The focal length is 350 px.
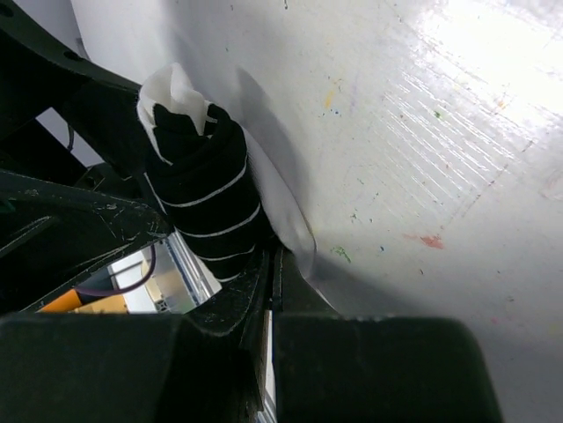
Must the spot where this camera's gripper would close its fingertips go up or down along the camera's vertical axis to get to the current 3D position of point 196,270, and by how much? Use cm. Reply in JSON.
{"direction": "down", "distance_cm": 4.4}

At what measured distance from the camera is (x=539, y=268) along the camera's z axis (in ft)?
0.209

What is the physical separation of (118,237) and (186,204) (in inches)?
1.02

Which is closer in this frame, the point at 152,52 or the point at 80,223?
the point at 80,223

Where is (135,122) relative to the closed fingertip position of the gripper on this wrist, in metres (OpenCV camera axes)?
(-0.071, -0.061, 0.021)

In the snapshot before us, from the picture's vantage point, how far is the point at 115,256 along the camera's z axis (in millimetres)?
122

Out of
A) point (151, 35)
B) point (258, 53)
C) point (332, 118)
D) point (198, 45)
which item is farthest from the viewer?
point (151, 35)

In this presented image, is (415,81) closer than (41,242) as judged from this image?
Yes

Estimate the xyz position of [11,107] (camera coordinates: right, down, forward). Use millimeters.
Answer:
(-130, -48, 160)

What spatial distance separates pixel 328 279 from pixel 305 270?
10mm

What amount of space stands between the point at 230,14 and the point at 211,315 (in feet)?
0.348

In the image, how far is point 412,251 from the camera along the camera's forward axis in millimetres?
90

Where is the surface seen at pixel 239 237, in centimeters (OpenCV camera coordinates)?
(-1.8, 1.0, 13.0)

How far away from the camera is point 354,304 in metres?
0.123

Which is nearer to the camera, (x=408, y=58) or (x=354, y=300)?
(x=408, y=58)

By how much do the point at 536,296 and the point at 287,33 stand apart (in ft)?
0.300

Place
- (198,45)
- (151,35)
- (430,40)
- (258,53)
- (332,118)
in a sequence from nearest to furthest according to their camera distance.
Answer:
(430,40)
(332,118)
(258,53)
(198,45)
(151,35)

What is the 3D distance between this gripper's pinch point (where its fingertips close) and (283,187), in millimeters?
33

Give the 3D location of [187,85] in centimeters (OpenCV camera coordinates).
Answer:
(-3.6, -4.4, 12.2)

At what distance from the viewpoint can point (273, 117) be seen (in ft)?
0.410

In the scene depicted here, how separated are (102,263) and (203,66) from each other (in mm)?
99

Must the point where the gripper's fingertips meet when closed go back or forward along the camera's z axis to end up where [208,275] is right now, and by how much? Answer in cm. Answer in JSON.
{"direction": "forward", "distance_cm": 17.7}

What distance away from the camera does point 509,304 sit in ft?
0.234

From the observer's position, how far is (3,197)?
0.346 feet

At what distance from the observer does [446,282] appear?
84 millimetres

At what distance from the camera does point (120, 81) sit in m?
0.163

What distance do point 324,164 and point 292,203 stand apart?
0.084 feet
